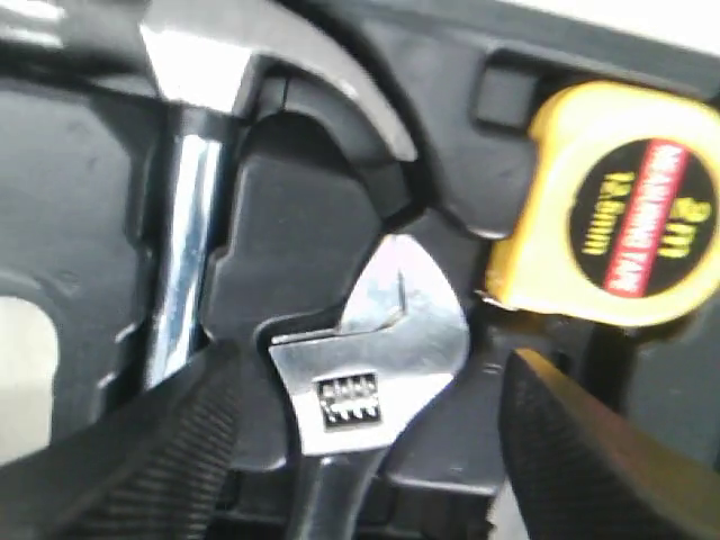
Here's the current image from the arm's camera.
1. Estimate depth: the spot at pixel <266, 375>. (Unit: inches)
approximately 5.3 in
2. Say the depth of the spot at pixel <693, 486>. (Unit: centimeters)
approximately 6.8 cm
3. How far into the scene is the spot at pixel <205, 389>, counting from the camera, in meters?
approximately 0.095 m
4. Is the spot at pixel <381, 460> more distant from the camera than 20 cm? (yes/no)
no
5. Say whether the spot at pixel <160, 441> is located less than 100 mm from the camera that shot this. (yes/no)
yes
